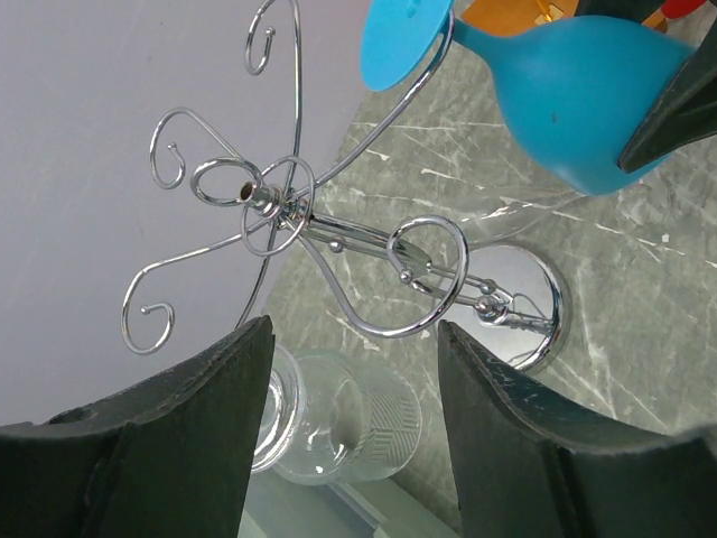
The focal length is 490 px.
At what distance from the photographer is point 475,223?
1.803 feet

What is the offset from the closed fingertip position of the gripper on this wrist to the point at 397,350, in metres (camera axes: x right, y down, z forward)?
(0.048, 0.078, 0.422)

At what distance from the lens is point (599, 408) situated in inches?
16.80

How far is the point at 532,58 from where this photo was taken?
22.5 centimetres

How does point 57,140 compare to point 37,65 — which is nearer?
point 37,65

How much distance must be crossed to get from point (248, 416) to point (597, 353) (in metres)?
0.406

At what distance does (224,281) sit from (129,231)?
150 millimetres

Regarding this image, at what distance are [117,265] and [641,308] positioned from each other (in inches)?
22.23

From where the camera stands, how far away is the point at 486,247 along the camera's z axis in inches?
20.36

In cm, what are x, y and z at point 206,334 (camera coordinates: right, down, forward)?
(-21.7, 9.4, 70.0)

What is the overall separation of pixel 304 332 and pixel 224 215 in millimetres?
190

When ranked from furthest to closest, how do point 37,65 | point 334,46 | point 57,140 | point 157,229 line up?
point 334,46 → point 157,229 → point 57,140 → point 37,65

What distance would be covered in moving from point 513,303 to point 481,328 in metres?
0.045

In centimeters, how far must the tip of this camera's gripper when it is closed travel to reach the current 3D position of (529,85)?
15.7

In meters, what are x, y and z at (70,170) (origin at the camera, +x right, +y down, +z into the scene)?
(-0.301, -0.102, 0.511)

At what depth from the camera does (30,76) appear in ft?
1.509

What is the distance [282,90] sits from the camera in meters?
0.633

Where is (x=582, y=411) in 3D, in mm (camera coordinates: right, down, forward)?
(38, 24, 80)

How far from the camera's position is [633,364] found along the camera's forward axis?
41.9 centimetres

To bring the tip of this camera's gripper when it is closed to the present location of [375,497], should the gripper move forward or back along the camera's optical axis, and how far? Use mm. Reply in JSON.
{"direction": "forward", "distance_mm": 298}

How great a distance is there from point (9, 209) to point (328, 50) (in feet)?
1.382

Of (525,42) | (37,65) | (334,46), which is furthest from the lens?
(334,46)

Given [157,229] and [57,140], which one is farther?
[157,229]

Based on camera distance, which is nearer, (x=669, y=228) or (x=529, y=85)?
(x=529, y=85)

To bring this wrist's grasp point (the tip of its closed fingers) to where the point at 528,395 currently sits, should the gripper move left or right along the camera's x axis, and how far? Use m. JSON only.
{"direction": "right", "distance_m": 0.032}

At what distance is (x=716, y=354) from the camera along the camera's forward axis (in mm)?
384

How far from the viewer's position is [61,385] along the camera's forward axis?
23.25 inches
